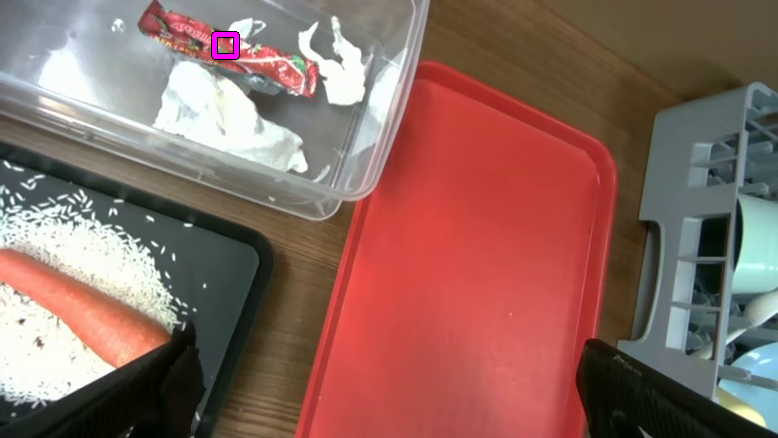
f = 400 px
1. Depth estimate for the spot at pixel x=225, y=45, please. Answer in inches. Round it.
I'd estimate 12 in.
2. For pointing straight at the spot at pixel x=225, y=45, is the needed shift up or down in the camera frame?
Looks like up.
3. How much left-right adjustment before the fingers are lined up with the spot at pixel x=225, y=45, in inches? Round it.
Just about 5 in to the left.
